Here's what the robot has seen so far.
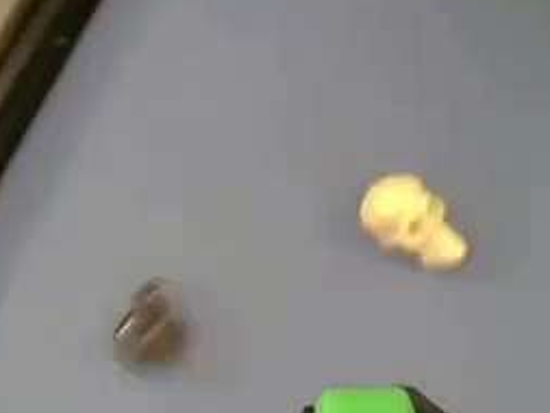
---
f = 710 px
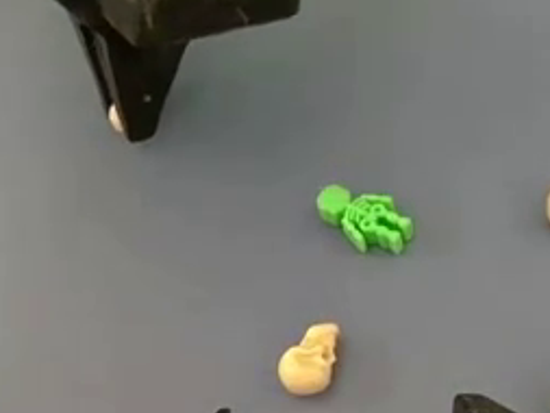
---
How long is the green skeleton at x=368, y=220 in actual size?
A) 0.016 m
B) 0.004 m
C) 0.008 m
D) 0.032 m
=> D
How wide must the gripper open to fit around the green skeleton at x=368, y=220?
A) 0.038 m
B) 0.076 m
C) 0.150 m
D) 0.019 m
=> D
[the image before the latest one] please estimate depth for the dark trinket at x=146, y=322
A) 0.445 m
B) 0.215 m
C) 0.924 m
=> B
